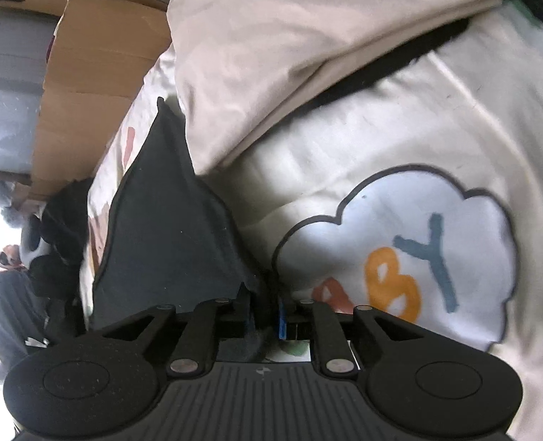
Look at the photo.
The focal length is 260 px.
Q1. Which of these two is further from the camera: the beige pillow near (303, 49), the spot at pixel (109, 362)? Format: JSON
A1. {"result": "beige pillow near (303, 49)"}

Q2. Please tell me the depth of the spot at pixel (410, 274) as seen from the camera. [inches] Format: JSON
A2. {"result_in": 4.5}

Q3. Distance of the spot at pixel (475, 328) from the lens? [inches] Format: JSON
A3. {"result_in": 3.5}

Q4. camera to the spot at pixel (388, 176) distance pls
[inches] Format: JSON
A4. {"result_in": 4.9}

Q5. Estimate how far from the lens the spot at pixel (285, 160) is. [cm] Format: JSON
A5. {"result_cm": 17.3}

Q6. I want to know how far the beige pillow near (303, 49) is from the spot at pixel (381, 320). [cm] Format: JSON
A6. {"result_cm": 13.6}

